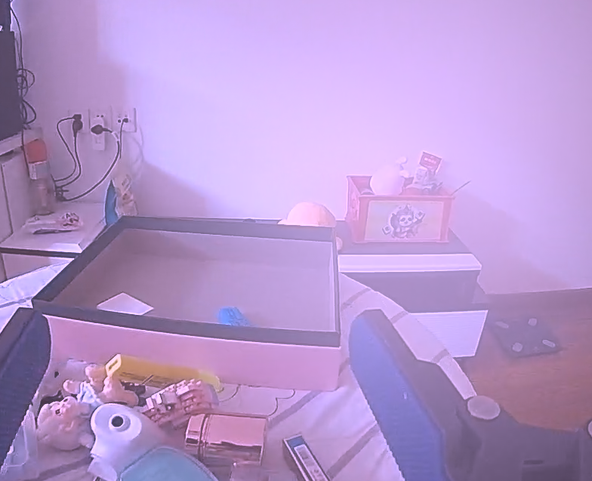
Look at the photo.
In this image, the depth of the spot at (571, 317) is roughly 181cm.
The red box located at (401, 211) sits 145cm from the camera.
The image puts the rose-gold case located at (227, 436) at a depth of 29cm.
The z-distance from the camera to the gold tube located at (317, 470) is 29cm.
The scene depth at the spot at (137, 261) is 59cm.
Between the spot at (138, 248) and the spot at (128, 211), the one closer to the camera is the spot at (138, 248).
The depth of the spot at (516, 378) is 146cm.
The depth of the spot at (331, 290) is 52cm.
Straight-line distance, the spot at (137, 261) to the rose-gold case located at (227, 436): 36cm.
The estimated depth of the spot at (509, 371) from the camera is 151cm.
